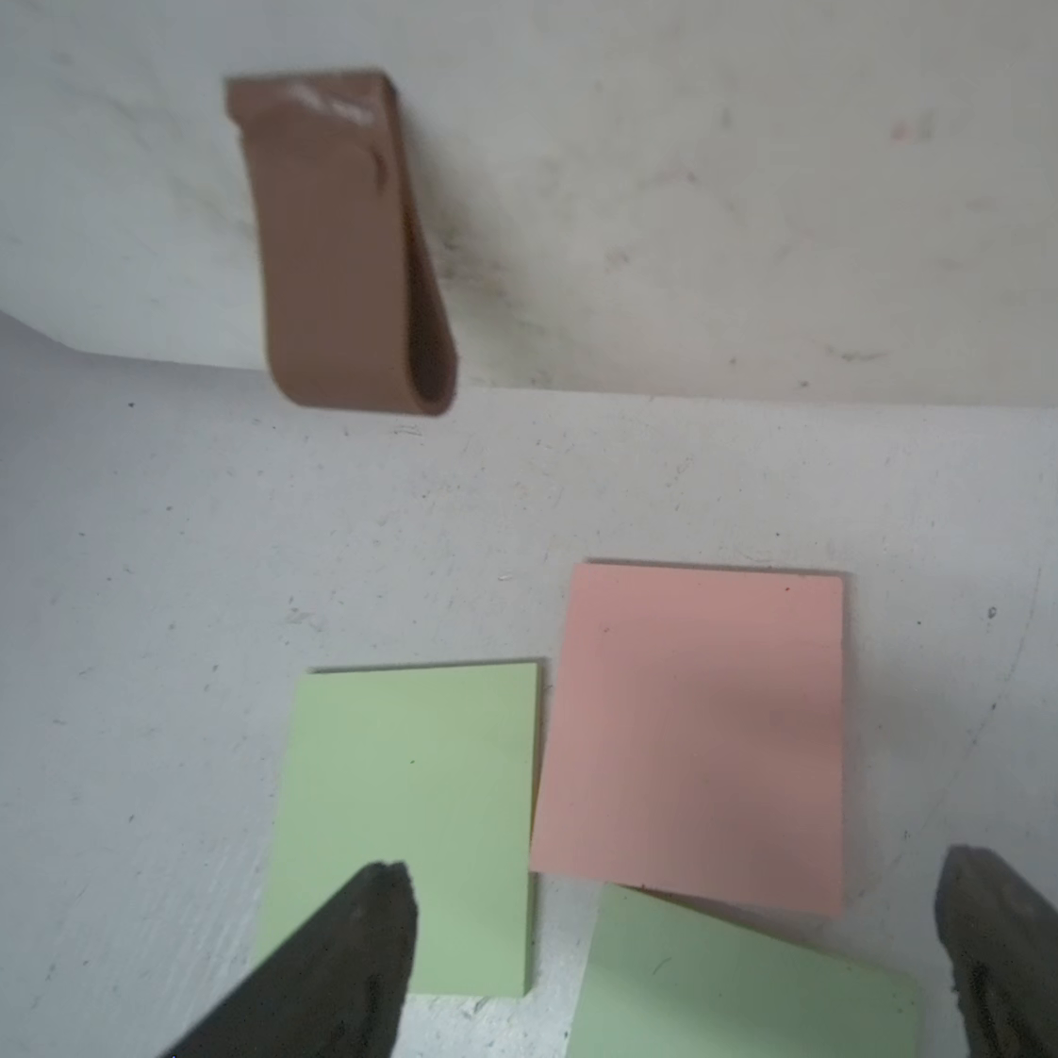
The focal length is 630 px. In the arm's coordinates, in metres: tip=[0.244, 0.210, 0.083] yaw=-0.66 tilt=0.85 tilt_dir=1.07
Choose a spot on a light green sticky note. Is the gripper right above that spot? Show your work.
Light green sticky note: at (409, 745)
Going straight down, the gripper lands at: (689, 839)
Offset right in the image ≈ -0.078 m
Offset up in the image ≈ 0.021 m
Image right, in the arm's axes = (cos(yaw), sin(yaw)) = (cos(-0.66), sin(-0.66)) = (0.790, -0.613)
Image up, in the arm's axes = (-sin(yaw), cos(yaw)) = (0.613, 0.790)
Move = offset right · image right + offset up · image up = -0.078 · (0.790, -0.613) + 0.021 · (0.613, 0.790) = (-0.049, 0.064) m
New position = tip + move = (0.244, 0.210) + (-0.049, 0.064) = (0.195, 0.274) m
Length of the move = √((-0.049)² + 0.064²) = 0.081 m
Lined up (within 0.02 m)? 0.081 ≥ 0.02, so no
